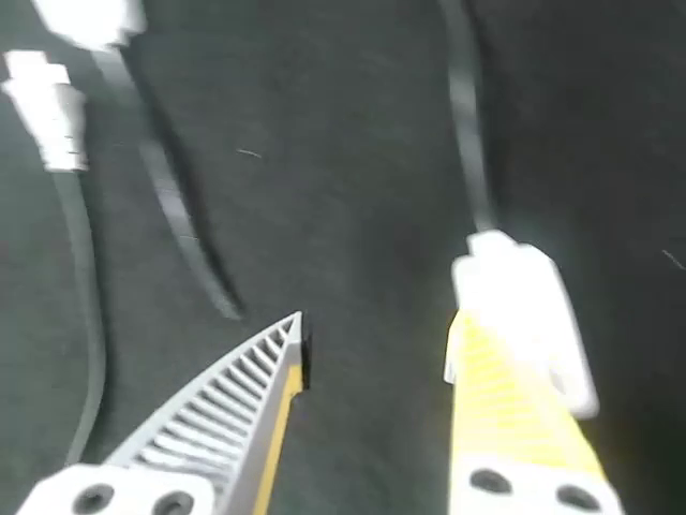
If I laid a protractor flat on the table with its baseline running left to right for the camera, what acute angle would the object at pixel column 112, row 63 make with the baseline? 62 degrees
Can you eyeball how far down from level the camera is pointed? 76 degrees
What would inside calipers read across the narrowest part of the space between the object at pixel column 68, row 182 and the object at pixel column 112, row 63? 0.031 m
